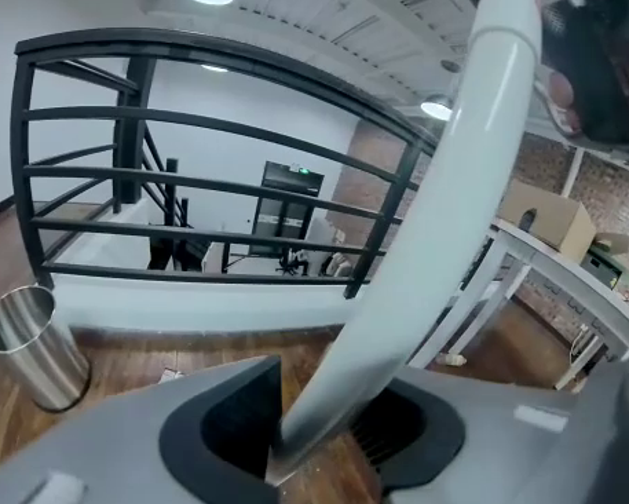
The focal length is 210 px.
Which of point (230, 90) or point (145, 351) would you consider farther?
point (230, 90)

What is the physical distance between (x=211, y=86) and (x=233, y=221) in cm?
325.2

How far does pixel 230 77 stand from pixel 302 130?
2.06 meters

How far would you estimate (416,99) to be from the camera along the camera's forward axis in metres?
3.76

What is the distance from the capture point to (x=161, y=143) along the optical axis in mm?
3535

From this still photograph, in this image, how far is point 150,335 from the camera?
2.069ft

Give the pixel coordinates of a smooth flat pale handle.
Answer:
[449,185]

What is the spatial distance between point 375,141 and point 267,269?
4.35 meters

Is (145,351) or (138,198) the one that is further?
(138,198)

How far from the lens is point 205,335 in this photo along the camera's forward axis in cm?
73.2

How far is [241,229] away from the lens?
545.8 centimetres

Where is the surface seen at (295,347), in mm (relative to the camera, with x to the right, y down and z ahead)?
(-80, 406, 829)

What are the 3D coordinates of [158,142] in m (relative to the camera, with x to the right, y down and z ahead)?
(-3.318, -2.367, 3.491)

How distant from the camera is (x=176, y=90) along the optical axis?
3139 mm

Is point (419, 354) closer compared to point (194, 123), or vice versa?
point (194, 123)

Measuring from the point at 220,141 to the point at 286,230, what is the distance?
3.25 m

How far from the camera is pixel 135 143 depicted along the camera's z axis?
1037mm

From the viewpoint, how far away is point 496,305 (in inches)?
33.69
